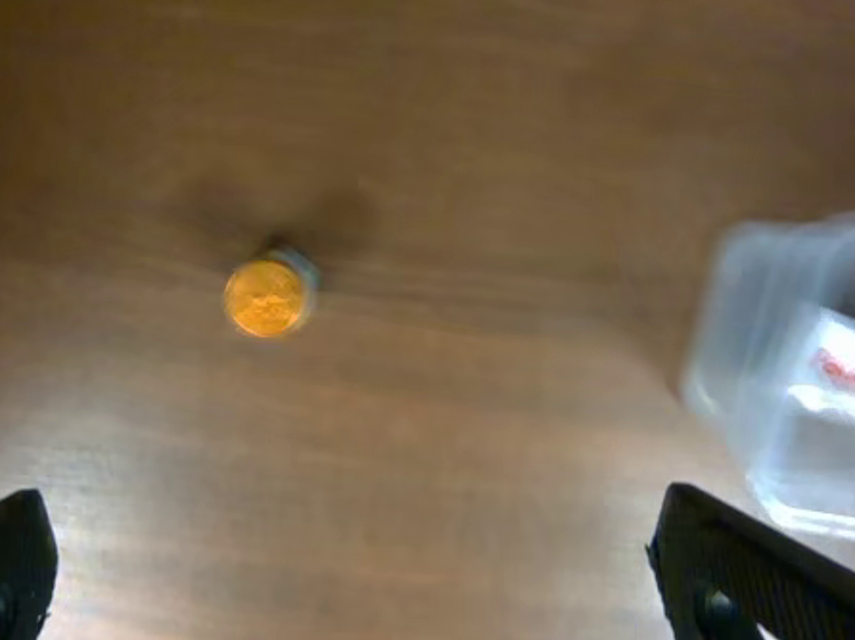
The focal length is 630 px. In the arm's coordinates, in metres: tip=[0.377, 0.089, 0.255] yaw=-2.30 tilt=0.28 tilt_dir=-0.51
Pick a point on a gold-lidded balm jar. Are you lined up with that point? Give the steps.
Gold-lidded balm jar: pixel (271, 286)
Spot straight below the gripper: (387, 276)
Gap right in the image ≈ -0.057 m
Gap up in the image ≈ 0.001 m
Image right, in the arm's axes = (cos(yaw), sin(yaw)) = (cos(-2.30), sin(-2.30)) = (-0.666, -0.746)
Image up, in the arm's axes = (-sin(yaw), cos(yaw)) = (0.746, -0.666)
Move = gap right * image right + gap up * image up = -0.057 * (-0.666, -0.746) + 0.001 * (0.746, -0.666) = (0.039, 0.042) m
Target = tip + move = (0.377, 0.089) + (0.039, 0.042) = (0.416, 0.131) m
Length of the move = sqrt(0.039^2 + 0.042^2) = 0.057 m
Lined up (within 0.02 m)? 0.057 >= 0.02, so no
